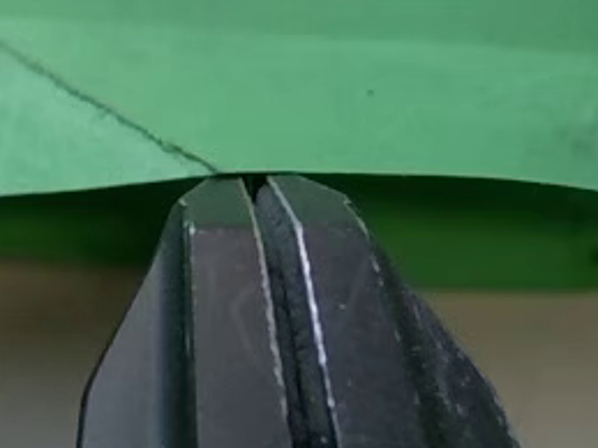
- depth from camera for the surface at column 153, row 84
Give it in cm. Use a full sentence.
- The depth of the surface at column 153, row 84 is 10.7 centimetres.
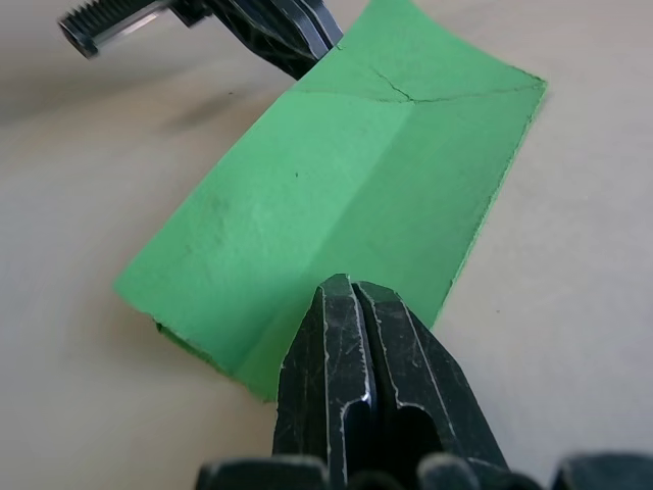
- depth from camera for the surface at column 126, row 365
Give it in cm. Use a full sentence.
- The depth of the surface at column 126, row 365 is 10.0 centimetres.
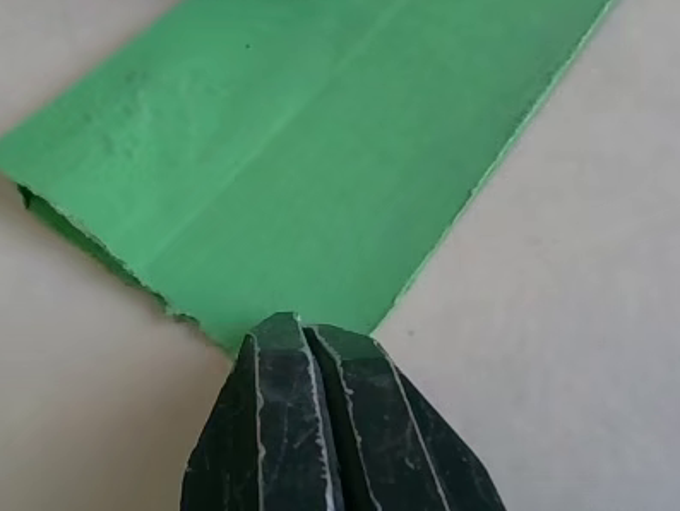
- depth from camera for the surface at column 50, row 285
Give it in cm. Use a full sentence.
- The depth of the surface at column 50, row 285 is 10.9 centimetres.
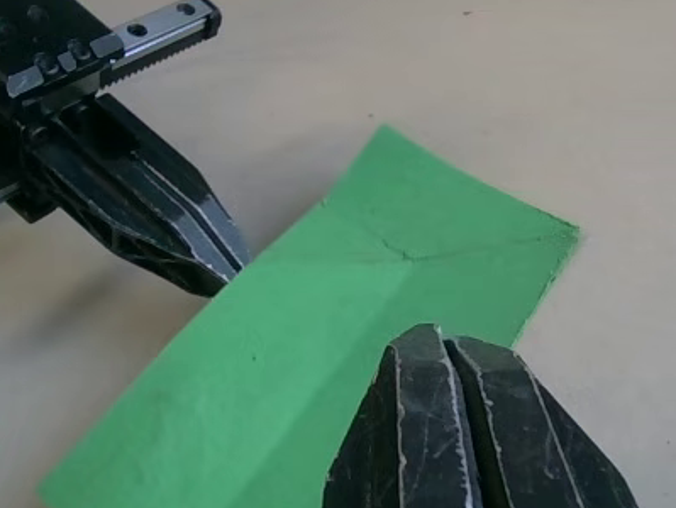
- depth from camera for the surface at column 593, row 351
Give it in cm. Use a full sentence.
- The depth of the surface at column 593, row 351 is 15.6 centimetres.
